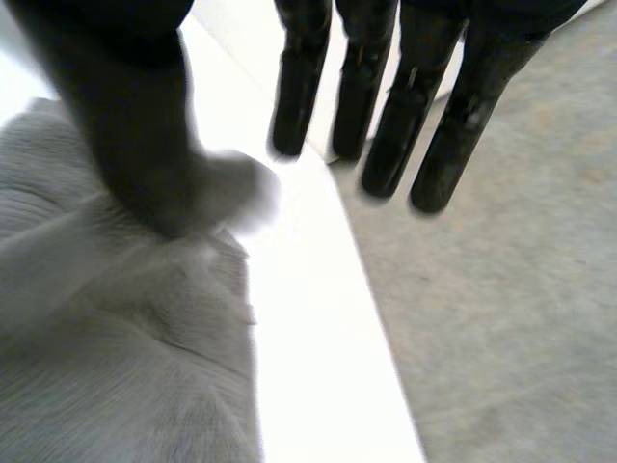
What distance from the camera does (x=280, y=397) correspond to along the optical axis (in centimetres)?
31.7

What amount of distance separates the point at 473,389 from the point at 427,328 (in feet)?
0.364

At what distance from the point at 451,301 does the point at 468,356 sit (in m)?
0.089

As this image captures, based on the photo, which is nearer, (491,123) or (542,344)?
(542,344)

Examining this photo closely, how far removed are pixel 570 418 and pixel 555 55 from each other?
63.1 centimetres

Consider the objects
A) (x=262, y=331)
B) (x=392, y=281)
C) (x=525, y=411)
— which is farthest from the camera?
(x=392, y=281)

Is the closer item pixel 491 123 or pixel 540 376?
pixel 540 376

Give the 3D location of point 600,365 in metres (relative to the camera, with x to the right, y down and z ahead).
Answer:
(0.383, 0.178, 0.489)

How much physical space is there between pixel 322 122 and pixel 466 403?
0.576 metres

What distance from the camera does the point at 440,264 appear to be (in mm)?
660

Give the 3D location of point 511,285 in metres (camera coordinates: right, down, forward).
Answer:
(0.320, 0.088, 0.586)

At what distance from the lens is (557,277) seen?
55.6cm

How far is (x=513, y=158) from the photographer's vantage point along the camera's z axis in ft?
2.200

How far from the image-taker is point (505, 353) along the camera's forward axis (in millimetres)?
551

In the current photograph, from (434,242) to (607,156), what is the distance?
0.961ft

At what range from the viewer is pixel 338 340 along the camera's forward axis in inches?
18.82

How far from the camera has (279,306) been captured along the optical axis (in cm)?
38.6

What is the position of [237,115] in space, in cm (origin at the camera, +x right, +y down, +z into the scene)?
(-10.0, -16.7, 56.1)

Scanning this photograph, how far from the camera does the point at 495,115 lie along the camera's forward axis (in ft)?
2.387

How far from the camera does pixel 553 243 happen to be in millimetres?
577

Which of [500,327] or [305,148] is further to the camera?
[305,148]

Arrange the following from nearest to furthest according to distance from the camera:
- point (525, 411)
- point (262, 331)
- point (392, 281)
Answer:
point (262, 331)
point (525, 411)
point (392, 281)

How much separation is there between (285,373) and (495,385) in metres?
0.365
